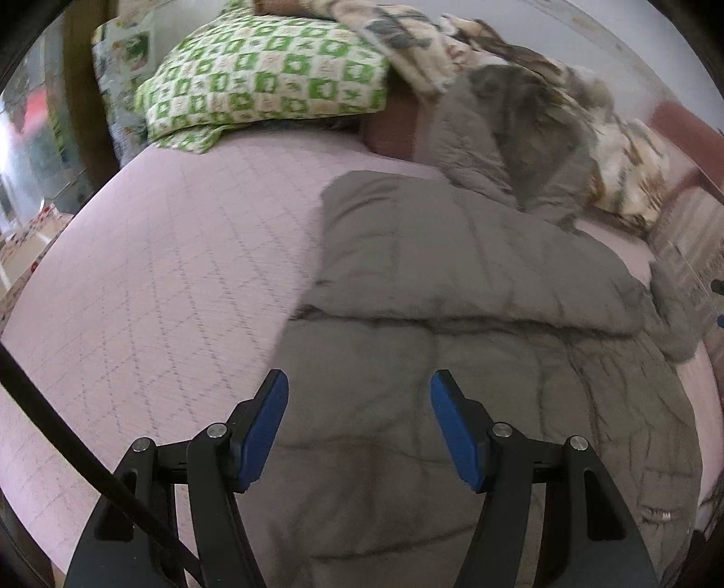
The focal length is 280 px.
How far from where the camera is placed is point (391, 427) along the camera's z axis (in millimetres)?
149

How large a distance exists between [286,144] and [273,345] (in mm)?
384

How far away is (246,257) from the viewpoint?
257mm

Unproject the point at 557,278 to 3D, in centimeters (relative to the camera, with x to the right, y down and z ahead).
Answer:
(20.0, -2.5, 23.2)

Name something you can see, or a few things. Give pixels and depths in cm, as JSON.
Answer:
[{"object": "pink bed cover", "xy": [159, 272], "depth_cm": 23.3}, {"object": "green checked pillow", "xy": [267, 76], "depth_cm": 31.5}, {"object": "grey coat", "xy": [453, 339], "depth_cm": 19.2}]

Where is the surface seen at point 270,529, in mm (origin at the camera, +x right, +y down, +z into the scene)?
(-46, 114, 101)

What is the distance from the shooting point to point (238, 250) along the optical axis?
0.860ft

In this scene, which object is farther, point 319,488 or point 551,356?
point 551,356

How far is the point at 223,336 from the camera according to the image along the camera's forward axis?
0.662ft

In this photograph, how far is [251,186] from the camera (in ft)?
1.10

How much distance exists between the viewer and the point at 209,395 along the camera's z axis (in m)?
0.17

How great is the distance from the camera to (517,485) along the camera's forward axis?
47 mm

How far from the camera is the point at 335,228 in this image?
0.22m

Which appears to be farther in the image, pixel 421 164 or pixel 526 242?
pixel 421 164

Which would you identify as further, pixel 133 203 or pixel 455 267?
pixel 133 203

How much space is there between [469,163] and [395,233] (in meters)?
0.20

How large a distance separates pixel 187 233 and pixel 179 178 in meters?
0.17

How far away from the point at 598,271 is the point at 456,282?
298 millimetres
